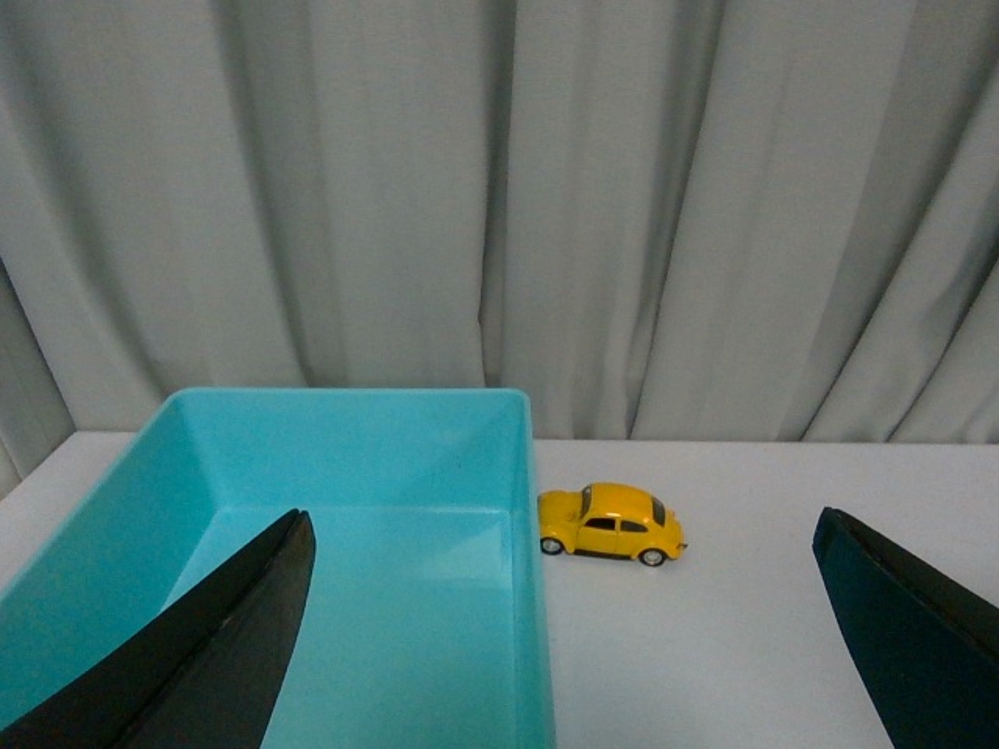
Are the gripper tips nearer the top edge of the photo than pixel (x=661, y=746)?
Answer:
Yes.
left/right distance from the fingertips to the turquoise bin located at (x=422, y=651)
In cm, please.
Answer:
Left by 5.4 centimeters.
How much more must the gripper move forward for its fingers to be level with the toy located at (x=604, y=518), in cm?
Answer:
~23.6 centimeters.
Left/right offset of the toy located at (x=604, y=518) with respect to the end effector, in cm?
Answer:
Right by 6.2 centimeters.
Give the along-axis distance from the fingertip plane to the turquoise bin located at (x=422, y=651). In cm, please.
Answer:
~16.2 centimeters.
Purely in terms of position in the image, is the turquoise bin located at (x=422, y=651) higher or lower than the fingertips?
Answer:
Lower.
